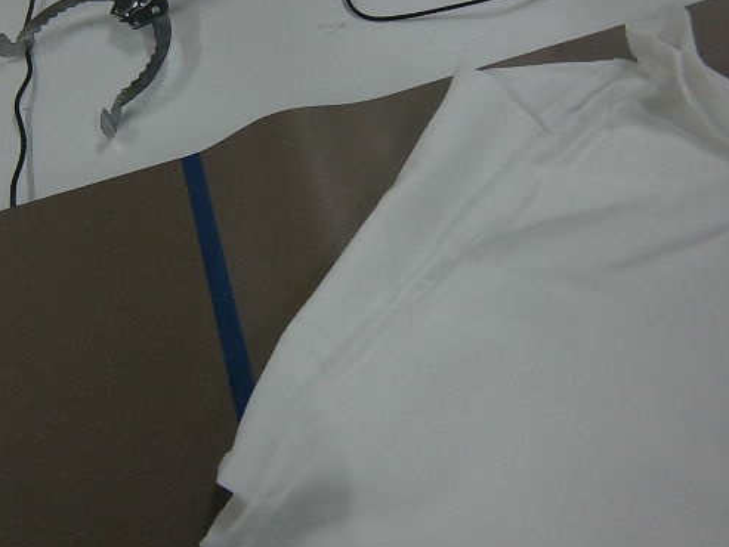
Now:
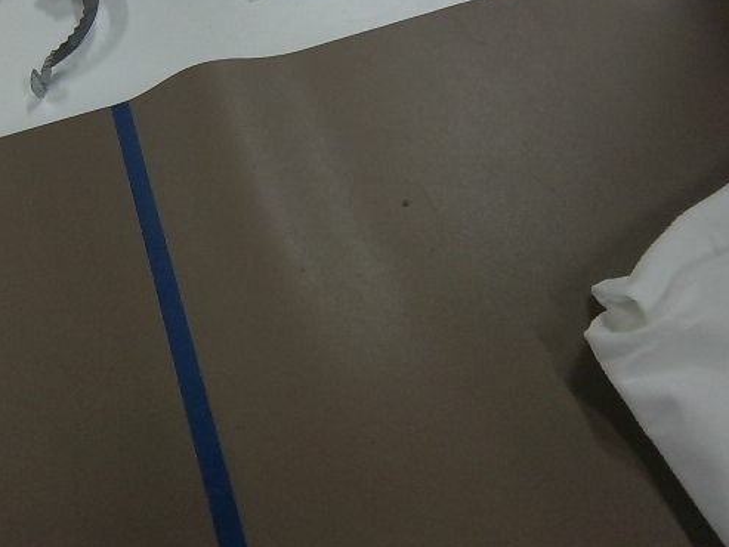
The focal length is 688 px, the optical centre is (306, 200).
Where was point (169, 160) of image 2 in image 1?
[242, 220]
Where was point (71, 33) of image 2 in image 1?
[143, 70]
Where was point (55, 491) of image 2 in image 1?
out of view
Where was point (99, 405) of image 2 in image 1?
[162, 506]
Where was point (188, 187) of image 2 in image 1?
[262, 251]
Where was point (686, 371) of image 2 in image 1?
out of view
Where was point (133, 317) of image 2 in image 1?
[201, 402]
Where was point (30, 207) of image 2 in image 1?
[93, 270]
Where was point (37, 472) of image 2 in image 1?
out of view
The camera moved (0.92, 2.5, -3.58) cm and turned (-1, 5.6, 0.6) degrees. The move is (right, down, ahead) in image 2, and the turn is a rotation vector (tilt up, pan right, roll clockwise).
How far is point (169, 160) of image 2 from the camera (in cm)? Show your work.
Same point in image 1: (242, 220)
Lens distortion: small
Corrected for the turn = (242, 220) rotated by (1, -5.6, -0.6) degrees = (174, 209)
Parallax in y = 209 − 160 = 49 px
Pixels from centre = 209 − 200 = 9 px
Depth = (focal length × move down − pixels from centre × move ahead) / parallax = (688 × 2.5 − 9 × (-3.58)) / 49 = (1720 − (-32.22)) / 49 = 1752.22 / 49 = 35.8 cm
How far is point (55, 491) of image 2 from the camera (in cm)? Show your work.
Same point in image 1: out of view, so can't triangulate
Depth ≈ 27.4 cm
